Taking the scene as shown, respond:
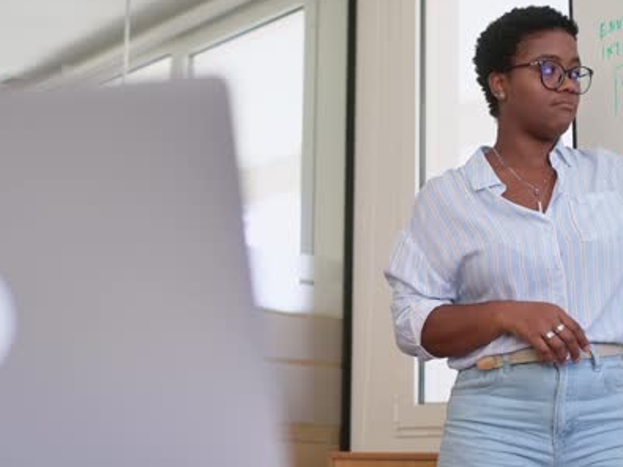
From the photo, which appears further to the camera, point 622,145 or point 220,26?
point 220,26

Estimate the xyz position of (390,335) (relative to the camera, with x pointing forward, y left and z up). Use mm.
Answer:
(3660, -253, -326)

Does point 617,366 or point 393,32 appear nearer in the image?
point 617,366

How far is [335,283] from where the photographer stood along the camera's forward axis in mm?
3820

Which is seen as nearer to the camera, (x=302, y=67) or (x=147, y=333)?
(x=147, y=333)

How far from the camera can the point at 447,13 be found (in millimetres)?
3793

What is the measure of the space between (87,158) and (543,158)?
159 centimetres

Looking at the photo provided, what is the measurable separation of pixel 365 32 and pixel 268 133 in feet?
1.69

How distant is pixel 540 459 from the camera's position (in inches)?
70.3

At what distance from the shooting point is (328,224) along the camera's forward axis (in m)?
3.84

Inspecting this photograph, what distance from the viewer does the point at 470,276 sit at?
1.96m

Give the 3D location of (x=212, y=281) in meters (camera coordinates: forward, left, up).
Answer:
(0.53, 0.05, -0.02)

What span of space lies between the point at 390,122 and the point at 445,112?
195 millimetres

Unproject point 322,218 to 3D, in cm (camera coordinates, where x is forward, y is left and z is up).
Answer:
(384, -4, 5)

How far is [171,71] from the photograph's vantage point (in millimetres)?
3662

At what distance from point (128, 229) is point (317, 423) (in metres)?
3.23

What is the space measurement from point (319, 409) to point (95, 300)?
322cm

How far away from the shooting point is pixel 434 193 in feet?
6.72

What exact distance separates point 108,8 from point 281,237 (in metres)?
0.91

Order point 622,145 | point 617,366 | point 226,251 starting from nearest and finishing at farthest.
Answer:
point 226,251, point 617,366, point 622,145

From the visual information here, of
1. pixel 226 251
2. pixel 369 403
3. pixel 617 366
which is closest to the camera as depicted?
pixel 226 251

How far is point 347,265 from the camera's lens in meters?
3.85

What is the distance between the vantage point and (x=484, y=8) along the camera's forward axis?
3672 millimetres
